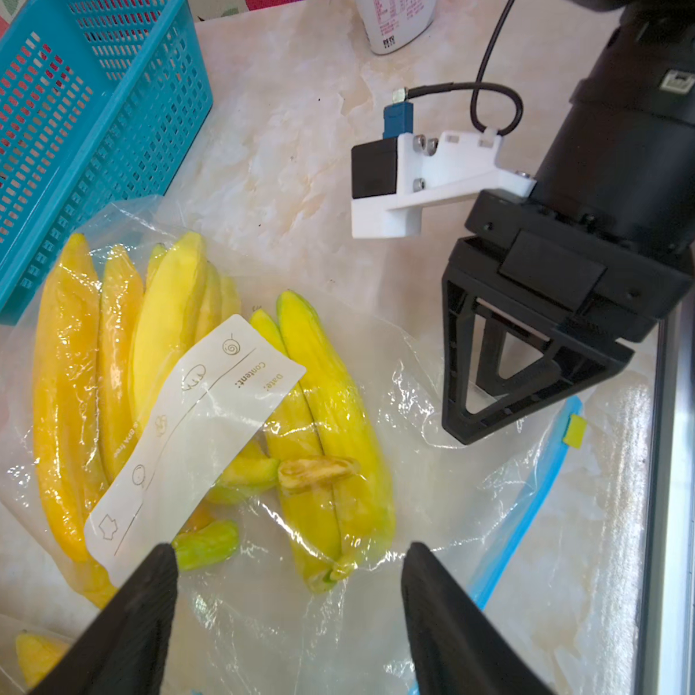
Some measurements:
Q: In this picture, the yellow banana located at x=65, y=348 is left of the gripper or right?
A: left
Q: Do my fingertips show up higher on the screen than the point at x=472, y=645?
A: yes
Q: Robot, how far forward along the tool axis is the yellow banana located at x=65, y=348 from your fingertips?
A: 136 millimetres
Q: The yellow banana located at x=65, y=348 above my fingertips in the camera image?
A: yes
